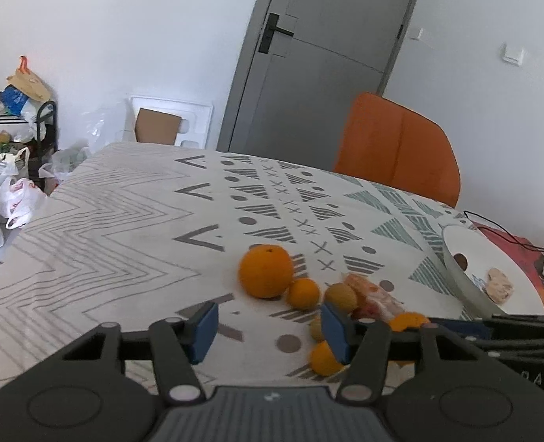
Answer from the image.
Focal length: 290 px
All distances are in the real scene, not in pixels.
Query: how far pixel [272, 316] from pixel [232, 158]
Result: About 285 mm
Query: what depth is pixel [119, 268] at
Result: About 198 mm
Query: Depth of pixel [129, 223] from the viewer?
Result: About 246 mm
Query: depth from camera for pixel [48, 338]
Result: About 131 mm
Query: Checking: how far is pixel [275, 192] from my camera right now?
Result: About 375 mm
